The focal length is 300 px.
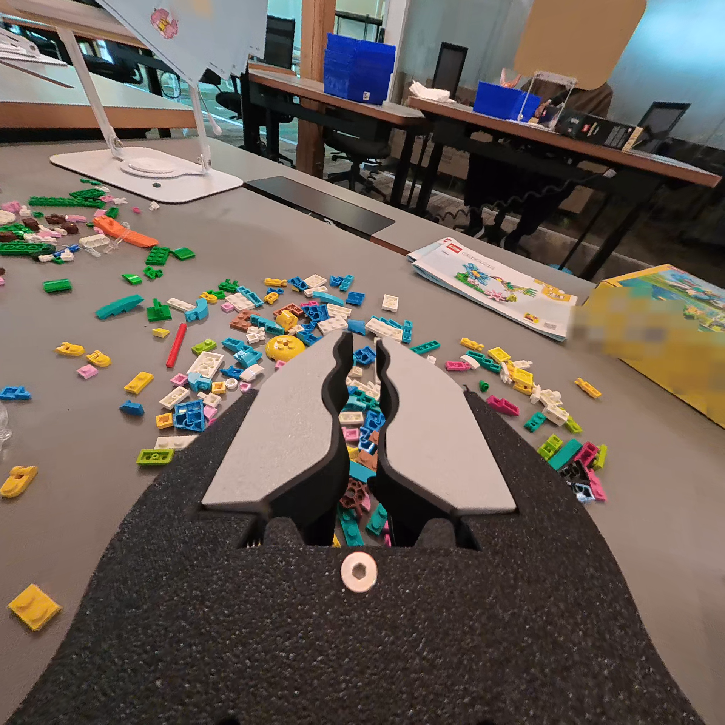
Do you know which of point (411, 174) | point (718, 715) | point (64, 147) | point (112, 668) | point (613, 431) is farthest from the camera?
point (411, 174)

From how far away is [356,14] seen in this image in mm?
3116

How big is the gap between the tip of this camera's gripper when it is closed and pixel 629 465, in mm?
235

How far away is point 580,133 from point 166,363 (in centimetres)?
160.2

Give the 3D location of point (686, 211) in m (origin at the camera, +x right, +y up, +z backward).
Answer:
(2.961, 1.383, -2.781)

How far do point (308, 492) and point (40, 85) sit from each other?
0.92m

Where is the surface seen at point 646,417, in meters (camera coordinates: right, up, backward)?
(0.254, -0.049, -0.272)

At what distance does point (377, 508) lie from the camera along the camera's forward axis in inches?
6.67

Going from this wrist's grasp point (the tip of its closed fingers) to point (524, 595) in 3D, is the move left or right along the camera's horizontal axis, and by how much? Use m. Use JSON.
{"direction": "right", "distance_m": 0.025}

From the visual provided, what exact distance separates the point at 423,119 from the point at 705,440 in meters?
1.85

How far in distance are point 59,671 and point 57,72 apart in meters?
1.12

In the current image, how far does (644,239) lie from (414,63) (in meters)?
2.88

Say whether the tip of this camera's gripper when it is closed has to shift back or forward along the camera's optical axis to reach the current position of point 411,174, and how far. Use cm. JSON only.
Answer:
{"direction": "forward", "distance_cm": 338.6}

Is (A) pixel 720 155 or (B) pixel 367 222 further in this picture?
(A) pixel 720 155

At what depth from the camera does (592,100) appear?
174.8 centimetres

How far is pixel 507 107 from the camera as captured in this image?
1.33 m

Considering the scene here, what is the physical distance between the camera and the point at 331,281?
1.090 feet

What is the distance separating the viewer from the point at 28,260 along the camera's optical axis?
0.896 feet

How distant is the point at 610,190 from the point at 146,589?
173.0 cm

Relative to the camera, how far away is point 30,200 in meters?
0.34

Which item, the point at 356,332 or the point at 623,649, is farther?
the point at 356,332

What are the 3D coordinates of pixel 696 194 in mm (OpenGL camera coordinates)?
(2946, 1481, -2683)

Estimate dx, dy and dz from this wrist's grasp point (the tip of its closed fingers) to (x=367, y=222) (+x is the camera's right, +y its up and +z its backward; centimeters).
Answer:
(0.7, 21.4, -34.7)

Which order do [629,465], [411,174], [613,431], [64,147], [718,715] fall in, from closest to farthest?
[718,715]
[629,465]
[613,431]
[64,147]
[411,174]

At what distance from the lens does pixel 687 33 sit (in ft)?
7.21

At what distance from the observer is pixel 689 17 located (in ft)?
7.10

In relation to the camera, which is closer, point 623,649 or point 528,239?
point 623,649
